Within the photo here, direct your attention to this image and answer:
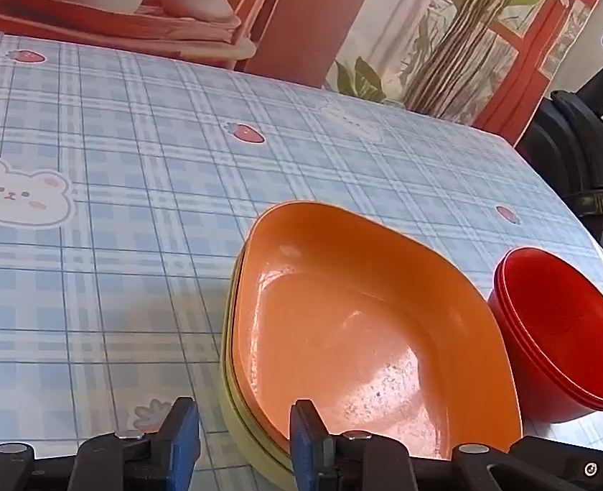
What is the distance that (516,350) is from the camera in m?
0.250

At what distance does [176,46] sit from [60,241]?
0.409 m

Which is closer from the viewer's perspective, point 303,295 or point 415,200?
point 303,295

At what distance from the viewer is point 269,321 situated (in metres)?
0.211

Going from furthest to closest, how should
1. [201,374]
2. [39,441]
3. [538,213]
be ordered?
[538,213], [201,374], [39,441]

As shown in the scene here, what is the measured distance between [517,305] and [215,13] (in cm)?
45.0

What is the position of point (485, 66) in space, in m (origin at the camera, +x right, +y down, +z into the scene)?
(0.276, -0.265, 0.736)

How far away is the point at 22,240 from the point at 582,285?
32.5cm

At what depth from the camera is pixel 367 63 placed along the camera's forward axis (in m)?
0.689

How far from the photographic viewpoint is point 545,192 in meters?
0.586

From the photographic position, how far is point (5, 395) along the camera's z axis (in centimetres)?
16.7

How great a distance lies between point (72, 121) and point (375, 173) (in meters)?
0.225

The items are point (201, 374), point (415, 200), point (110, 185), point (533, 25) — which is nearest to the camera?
point (201, 374)

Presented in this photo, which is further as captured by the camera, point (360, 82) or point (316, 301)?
point (360, 82)

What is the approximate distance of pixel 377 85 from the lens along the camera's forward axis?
721mm

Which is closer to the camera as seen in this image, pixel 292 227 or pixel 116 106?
pixel 292 227

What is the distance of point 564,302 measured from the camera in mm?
320

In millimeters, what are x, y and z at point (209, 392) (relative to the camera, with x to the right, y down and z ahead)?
(-37, 59, 210)

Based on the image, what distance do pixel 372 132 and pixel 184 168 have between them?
21.5 centimetres

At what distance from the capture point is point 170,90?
1.247 feet

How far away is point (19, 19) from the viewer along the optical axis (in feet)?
1.572

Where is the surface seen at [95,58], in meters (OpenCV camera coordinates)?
(-0.156, -0.147, 0.379)

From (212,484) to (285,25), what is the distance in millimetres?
555
